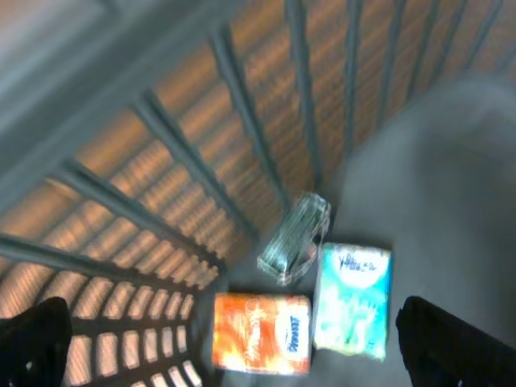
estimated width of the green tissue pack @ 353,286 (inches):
1.9
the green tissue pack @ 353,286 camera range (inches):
9.8
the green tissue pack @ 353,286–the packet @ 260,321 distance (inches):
2.9
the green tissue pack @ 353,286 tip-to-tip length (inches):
3.0
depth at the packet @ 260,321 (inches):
10.3
